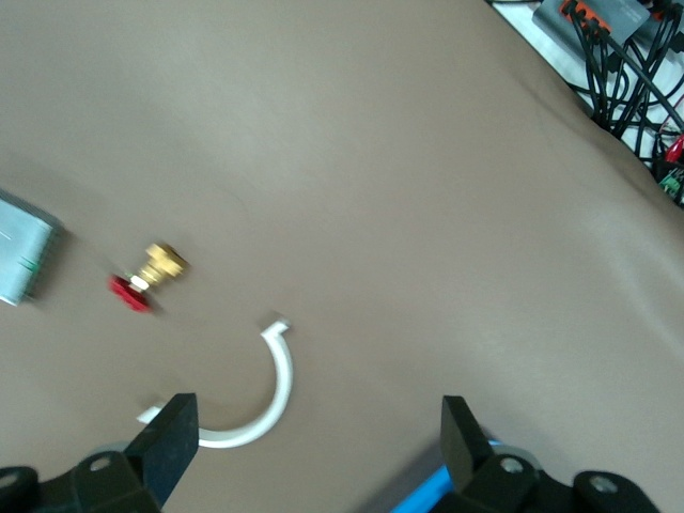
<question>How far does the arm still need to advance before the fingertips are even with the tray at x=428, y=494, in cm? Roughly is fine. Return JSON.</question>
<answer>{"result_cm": 28}</answer>
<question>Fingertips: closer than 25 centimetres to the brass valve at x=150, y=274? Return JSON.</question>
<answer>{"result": false}</answer>
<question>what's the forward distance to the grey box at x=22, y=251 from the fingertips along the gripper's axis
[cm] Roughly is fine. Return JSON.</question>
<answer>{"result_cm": 28}</answer>
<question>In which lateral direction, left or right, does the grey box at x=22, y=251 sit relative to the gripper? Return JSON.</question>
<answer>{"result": "left"}</answer>
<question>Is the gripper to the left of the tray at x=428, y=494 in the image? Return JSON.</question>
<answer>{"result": true}</answer>
